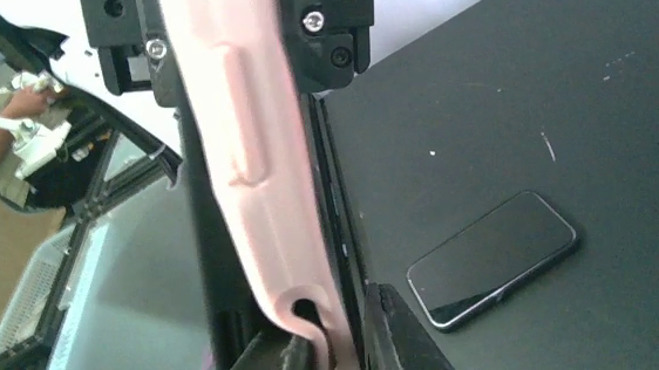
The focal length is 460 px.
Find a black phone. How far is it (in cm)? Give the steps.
Pixel: (522, 238)
Edges: (420, 305), (558, 214)
Size in pixels = sqrt((558 - 420)**2 + (305 - 214)**2) = 165 px
True size ~ 14.9 cm
Distance = focal length * true size / size in pixels = 460 * 14.9 / 165 = 41.5 cm
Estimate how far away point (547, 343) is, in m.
0.355
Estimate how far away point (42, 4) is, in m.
0.368
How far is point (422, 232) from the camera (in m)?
0.487
